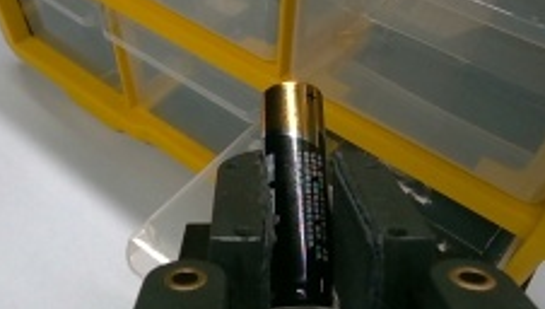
Point to any drawer.
(162, 223)
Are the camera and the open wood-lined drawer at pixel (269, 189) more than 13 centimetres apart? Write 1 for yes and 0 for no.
Not in frame
Point to a black AA battery.
(300, 196)
